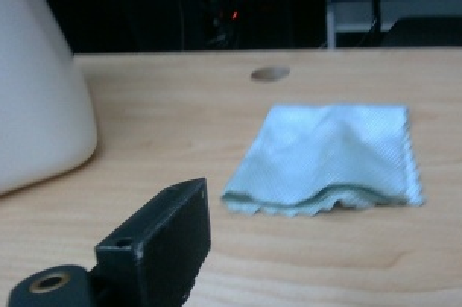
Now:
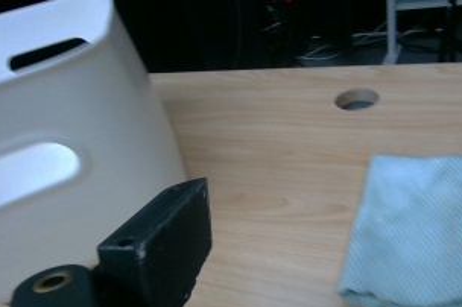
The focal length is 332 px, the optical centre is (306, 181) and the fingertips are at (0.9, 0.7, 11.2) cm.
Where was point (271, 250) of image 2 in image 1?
[169, 179]
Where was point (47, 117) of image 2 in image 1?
out of view
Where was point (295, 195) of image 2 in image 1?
[200, 140]
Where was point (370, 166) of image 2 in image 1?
[269, 114]
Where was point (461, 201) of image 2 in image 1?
[337, 133]
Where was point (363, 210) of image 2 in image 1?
[256, 143]
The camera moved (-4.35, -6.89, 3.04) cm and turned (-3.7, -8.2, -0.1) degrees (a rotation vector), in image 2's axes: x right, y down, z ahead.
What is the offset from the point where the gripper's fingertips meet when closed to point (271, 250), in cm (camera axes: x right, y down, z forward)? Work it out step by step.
In image 1: (169, 179)
Lens distortion: small
Corrected for the turn = (169, 179) rotated by (3.7, 8.2, 0.1) degrees = (222, 158)
Disparity in y = 158 - 250 = -92 px
Pixels from centre = 158 - 181 = -23 px
Depth = (focal length * move down - pixels from centre * move ahead) / disparity = (332 * (-6.89) - (-23) * 3.04) / (-92) = (-2287.48 - (-69.92)) / (-92) = -2217.56 / (-92) = 24.1 cm
Right of the camera = (x - centre x) * depth / focal length = (271 - 306) * 24.1 / 332 = -2.5 cm
Down from the camera = (y - centre y) * depth / focal length = (250 - 181) * 24.1 / 332 = 5.0 cm
Offset = (right, down, depth) - fingertips = (-2.5, 5.0, 24.1) - (0.9, 0.7, 11.2) = (-3.4, 4.3, 12.9) cm
Between the fingers? no
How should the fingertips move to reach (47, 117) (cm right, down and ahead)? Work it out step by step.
In image 1: out of view, so can't triangulate
Depth by eye: about 18.1 cm
Right of the camera: about -14.3 cm
Down from the camera: about -3.5 cm
Offset = (right, down, depth) - fingertips = (-14.3, -3.5, 18.1) - (0.9, 0.7, 11.2) = (-15.2, -4.2, 6.9) cm
Between the fingers? no
